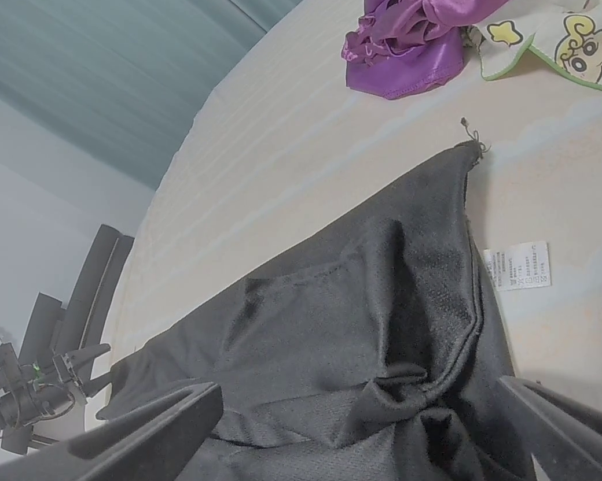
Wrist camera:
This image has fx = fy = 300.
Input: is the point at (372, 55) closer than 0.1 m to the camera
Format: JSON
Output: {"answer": false}
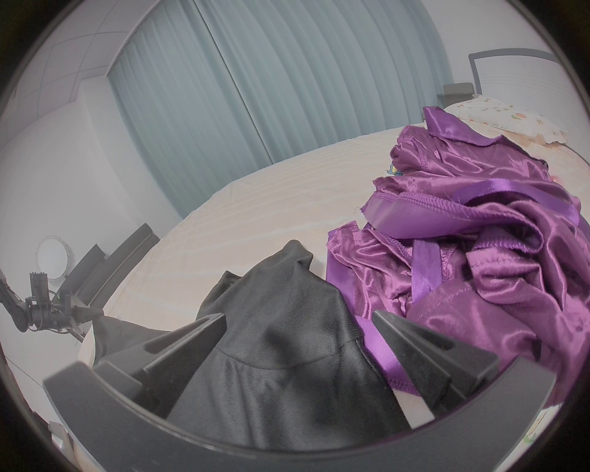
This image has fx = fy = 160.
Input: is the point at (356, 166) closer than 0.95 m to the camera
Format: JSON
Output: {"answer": true}
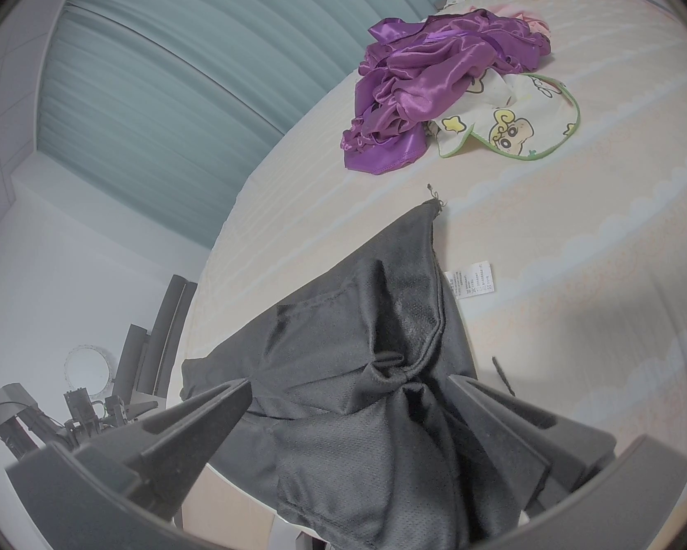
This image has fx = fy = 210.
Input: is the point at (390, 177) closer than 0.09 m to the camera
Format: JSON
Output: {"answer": false}
